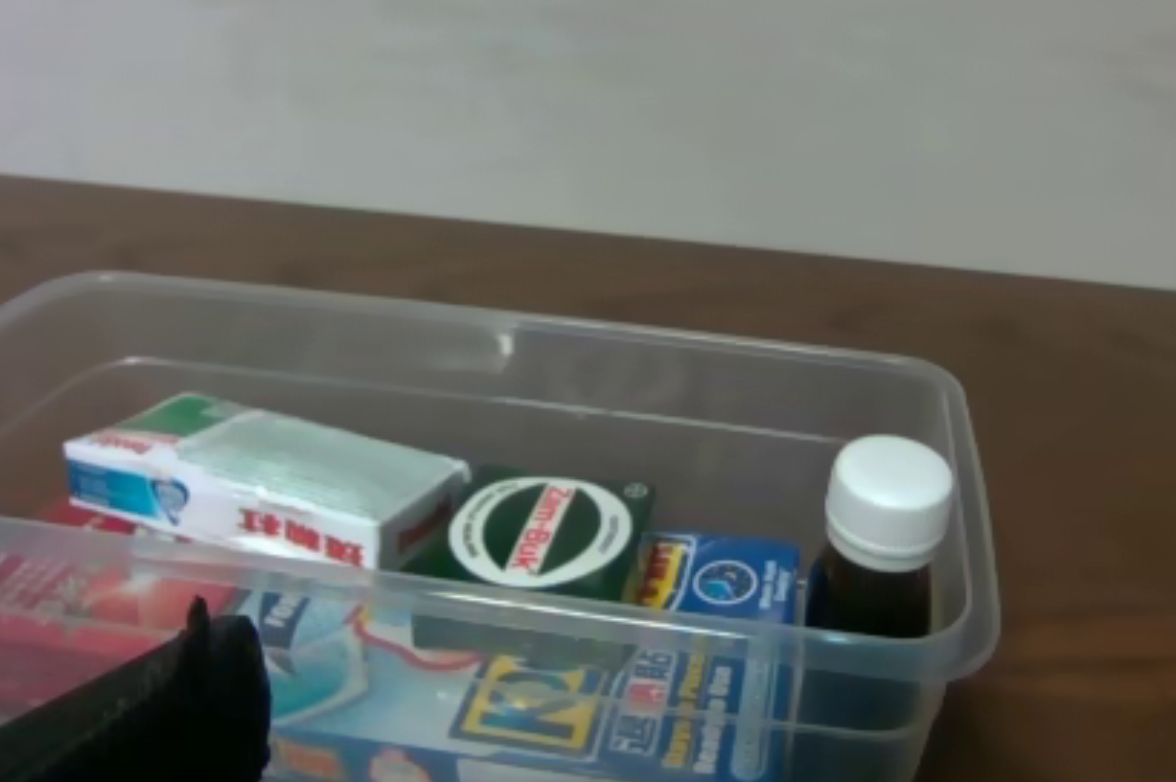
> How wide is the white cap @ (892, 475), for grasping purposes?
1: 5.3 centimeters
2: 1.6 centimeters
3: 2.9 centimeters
3: 2.9 centimeters
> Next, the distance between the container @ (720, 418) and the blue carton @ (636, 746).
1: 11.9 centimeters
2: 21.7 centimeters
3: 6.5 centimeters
1: 11.9 centimeters
